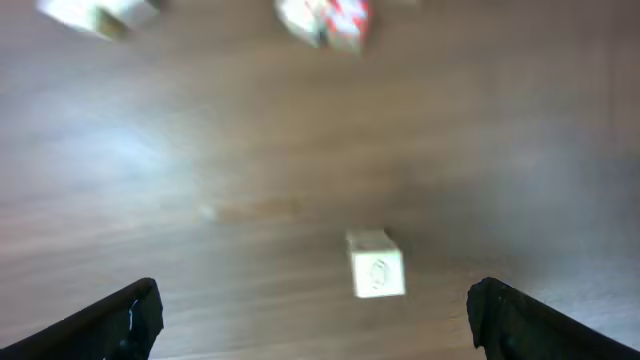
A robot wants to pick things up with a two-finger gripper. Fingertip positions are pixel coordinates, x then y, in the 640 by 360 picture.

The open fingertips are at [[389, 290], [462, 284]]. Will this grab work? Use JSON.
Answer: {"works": false, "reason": "finger_hits_object"}

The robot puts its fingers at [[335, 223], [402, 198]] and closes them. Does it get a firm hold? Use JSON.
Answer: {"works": false, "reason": "slips"}

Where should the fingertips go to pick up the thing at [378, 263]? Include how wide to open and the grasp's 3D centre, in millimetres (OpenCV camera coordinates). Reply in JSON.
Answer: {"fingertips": [[335, 260], [409, 254]], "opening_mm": 52, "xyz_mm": [36, 54, 228]}

